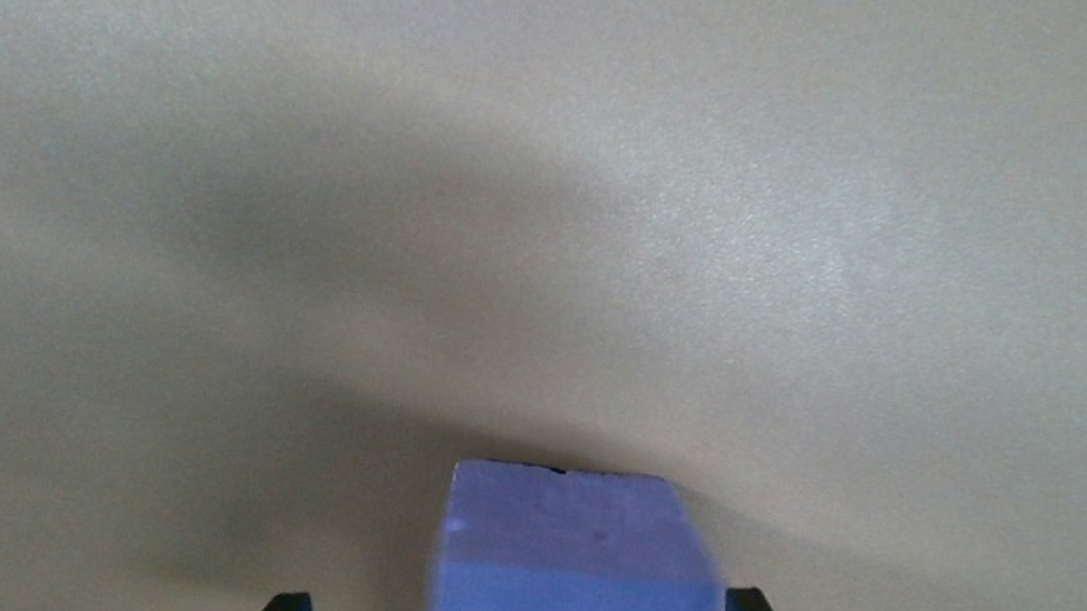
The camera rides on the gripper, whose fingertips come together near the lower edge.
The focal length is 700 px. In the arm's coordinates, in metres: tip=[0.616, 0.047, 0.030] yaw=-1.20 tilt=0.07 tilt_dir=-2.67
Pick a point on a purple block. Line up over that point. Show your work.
Purple block: pixel (581, 593)
Where the gripper would land: (520, 599)
Offset right in the image ≈ 0.014 m
Offset up in the image ≈ 0.016 m
Image right, in the arm's axes = (cos(yaw), sin(yaw)) = (cos(-1.20), sin(-1.20)) = (0.362, -0.932)
Image up, in the arm's axes = (-sin(yaw), cos(yaw)) = (0.932, 0.362)
Move = offset right * image right + offset up * image up = 0.014 * (0.362, -0.932) + 0.016 * (0.932, 0.362) = (0.020, -0.007) m
New position = tip + move = (0.616, 0.047) + (0.020, -0.007) = (0.636, 0.040) m
Length of the move = sqrt(0.020^2 + (-0.007)^2) = 0.021 m
Lined up already (within 0.02 m)? 0.021 >= 0.02, so no
